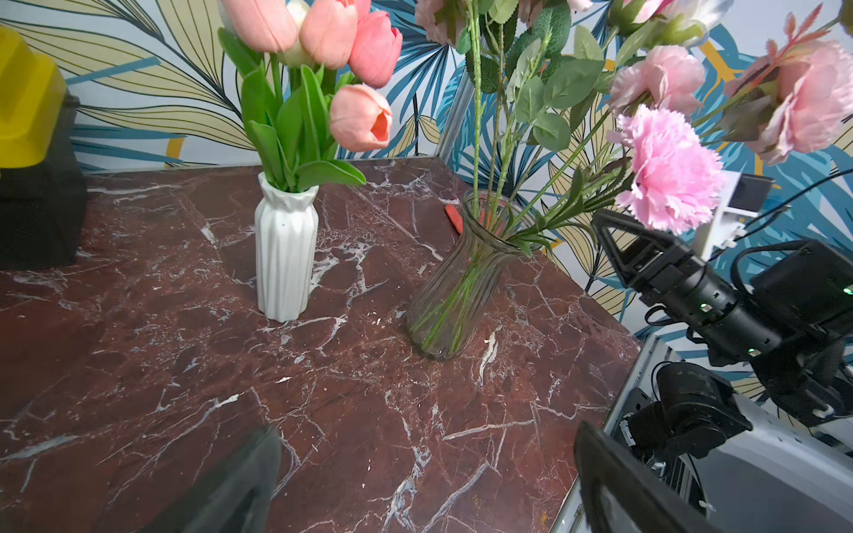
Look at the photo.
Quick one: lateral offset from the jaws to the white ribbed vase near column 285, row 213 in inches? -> left by 5.4
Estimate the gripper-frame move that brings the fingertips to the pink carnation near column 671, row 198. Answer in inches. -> right by 5.1, then up by 1.8, then forward by 3.6
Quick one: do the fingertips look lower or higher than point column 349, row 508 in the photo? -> higher
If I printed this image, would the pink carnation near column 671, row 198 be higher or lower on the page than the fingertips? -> higher
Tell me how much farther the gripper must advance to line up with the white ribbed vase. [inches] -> 8.6
